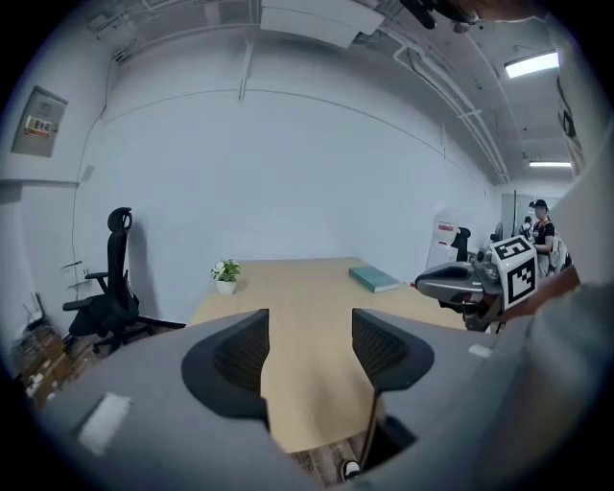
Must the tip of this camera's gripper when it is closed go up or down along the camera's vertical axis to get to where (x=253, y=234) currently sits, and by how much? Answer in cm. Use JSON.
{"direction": "up", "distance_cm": 12.6}

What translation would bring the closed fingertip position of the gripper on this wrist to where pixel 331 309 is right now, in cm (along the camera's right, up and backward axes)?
(7.9, -18.7, -39.5)

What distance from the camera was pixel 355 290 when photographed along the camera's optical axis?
0.648 meters

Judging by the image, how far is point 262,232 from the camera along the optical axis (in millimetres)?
1018

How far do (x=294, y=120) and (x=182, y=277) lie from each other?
1.494 m

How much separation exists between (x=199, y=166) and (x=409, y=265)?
2219 mm

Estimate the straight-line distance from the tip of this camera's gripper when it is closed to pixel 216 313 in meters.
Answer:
0.480

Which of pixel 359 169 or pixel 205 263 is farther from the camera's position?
pixel 359 169

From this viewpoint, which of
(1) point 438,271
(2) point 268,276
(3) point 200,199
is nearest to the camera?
(1) point 438,271

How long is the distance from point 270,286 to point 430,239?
1.971 metres

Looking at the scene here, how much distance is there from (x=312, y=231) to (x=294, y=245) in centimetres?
17.4

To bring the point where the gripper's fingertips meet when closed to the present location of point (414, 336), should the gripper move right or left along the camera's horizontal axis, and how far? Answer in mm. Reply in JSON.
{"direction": "right", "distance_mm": 33}

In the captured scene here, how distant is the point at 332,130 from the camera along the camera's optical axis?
3.215 feet

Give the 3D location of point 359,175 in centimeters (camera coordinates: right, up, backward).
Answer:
(43.2, 57.7, -111.4)

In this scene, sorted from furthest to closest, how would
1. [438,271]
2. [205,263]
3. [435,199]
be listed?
[435,199], [205,263], [438,271]

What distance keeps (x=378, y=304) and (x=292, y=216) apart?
0.796 m

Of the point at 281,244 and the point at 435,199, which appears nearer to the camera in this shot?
the point at 281,244

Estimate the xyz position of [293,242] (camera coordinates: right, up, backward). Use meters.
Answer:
(-0.111, 0.018, -1.089)

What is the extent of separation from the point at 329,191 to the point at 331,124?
0.574m

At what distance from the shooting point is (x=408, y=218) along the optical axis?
4.422 feet

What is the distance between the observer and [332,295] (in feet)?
1.955

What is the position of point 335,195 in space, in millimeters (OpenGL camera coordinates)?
(216, 389, -1096)

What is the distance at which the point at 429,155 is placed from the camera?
1.287 metres

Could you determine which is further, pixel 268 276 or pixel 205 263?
pixel 205 263

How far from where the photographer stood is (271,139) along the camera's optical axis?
35.10 inches

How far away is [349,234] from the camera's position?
1.197 m

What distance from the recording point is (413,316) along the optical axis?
0.434m
